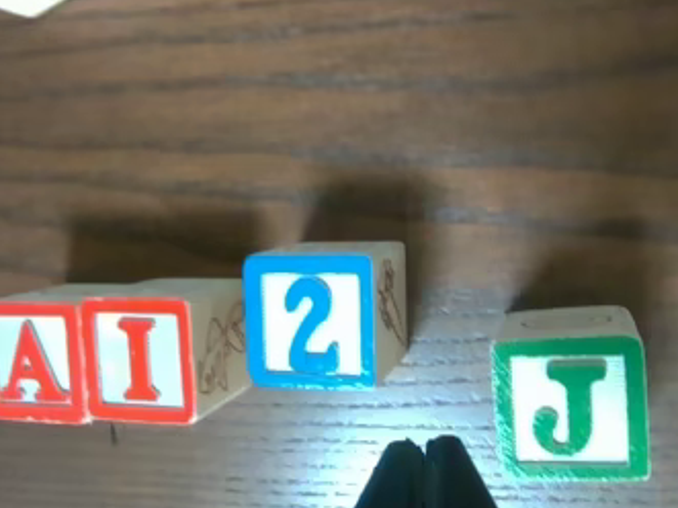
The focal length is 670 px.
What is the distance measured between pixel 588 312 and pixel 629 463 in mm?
35

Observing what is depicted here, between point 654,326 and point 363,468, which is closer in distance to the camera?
point 654,326

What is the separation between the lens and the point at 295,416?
183 mm

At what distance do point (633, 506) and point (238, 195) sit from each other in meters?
0.128

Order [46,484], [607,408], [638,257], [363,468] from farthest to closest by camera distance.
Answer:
[46,484], [363,468], [638,257], [607,408]

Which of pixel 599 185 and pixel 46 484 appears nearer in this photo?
pixel 599 185

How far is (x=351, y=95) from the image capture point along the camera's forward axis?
0.553ft

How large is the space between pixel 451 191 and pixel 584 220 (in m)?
0.033

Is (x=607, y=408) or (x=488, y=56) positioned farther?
(x=488, y=56)

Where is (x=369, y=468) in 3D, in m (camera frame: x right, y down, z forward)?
(0.009, 0.057, 0.178)

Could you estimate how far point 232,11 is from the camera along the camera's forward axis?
17.7cm

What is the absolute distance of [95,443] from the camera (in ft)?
0.677

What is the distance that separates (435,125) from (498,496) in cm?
9.5

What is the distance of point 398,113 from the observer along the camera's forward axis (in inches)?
6.49

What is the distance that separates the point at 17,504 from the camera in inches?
8.62

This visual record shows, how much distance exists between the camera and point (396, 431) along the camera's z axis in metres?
0.174

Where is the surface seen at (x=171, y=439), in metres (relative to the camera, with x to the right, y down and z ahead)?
(-0.047, 0.053, 0.197)

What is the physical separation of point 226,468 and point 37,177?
0.100 metres

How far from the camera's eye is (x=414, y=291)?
0.552 feet

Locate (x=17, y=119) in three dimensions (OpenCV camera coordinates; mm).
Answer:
(-92, -39, 203)

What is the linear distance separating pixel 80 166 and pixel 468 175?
11.1cm

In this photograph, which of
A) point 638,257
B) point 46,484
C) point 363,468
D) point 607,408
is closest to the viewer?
point 607,408

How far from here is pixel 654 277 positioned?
0.148 m
